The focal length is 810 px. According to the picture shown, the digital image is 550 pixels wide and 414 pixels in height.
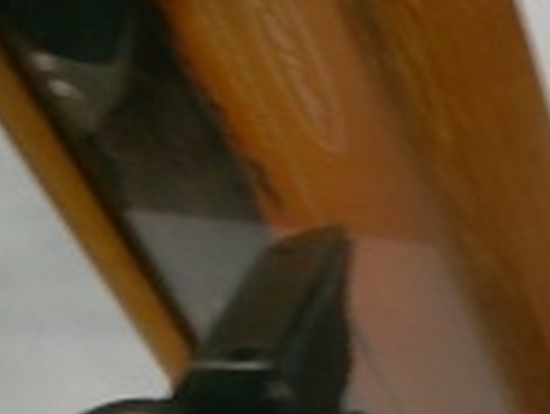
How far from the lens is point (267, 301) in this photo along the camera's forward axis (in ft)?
0.280

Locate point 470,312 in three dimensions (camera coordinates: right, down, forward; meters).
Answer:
(0.033, 0.018, 0.132)

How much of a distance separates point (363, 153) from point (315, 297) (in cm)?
5.3

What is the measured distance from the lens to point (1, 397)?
295 millimetres

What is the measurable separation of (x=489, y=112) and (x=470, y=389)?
56mm

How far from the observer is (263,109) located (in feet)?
0.485

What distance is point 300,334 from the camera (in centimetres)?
7.9

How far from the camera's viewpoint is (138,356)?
296 millimetres

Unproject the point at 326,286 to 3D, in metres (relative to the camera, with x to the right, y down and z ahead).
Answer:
(0.006, 0.009, 0.090)

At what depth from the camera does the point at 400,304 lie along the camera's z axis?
0.149 m

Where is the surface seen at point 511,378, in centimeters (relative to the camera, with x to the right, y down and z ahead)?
(4.1, 3.0, 13.2)

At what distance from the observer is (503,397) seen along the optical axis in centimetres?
13.7

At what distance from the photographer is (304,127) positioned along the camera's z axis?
5.61 inches

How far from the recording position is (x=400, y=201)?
133 mm

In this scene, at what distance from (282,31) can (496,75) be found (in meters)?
0.035
